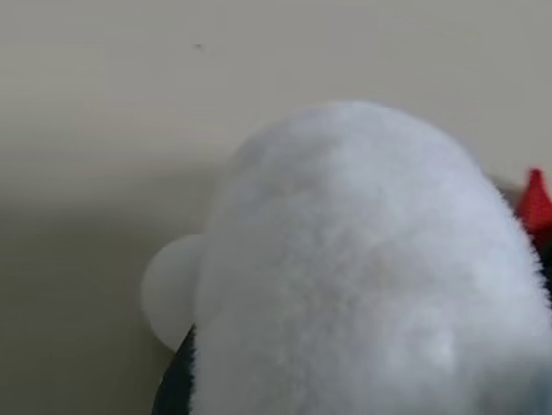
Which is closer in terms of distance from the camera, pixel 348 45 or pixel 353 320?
pixel 353 320

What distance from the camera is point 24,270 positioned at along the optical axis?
12.3 cm

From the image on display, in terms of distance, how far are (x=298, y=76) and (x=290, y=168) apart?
10.4cm

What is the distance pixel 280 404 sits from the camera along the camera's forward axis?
2.66 inches

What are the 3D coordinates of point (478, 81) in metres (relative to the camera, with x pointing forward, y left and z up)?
(0.222, -0.072, 0.045)

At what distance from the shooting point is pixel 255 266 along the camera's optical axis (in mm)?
79

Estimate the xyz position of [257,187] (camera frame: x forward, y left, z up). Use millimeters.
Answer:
(88, 3, 3)

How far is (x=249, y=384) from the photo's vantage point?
0.07m

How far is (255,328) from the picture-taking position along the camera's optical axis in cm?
7.4

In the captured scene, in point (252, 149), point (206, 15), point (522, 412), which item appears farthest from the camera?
point (206, 15)

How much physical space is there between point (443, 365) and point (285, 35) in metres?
0.15

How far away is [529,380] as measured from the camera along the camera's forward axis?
68 millimetres

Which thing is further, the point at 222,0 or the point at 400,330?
the point at 222,0

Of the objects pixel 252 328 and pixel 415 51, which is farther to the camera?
pixel 415 51

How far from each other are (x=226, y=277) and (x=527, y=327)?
0.122 ft

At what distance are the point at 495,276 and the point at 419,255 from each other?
1.0 centimetres

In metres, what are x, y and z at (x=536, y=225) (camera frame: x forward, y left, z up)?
(0.184, -0.077, -0.005)

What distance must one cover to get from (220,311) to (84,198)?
65mm

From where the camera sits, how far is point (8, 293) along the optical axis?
0.12m

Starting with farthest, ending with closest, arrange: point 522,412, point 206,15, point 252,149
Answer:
1. point 206,15
2. point 252,149
3. point 522,412

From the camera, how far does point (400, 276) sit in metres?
0.07

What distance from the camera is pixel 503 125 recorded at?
21.0 centimetres

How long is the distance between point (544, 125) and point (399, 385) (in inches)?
7.14
